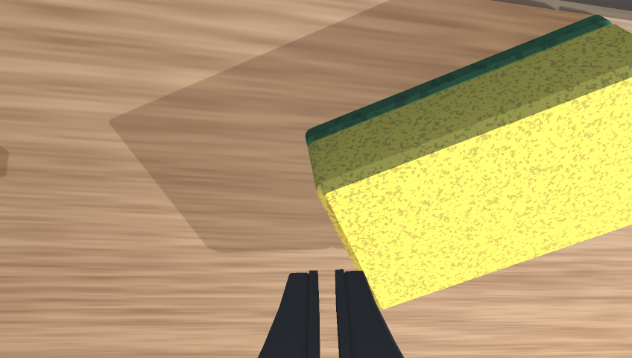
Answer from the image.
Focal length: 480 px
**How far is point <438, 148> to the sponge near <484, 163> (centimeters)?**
1.3

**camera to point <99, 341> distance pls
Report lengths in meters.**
0.184

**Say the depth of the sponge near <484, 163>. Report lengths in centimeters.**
11.7

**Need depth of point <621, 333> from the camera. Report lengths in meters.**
0.231

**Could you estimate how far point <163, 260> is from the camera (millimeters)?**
162

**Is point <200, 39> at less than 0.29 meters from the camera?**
Yes.

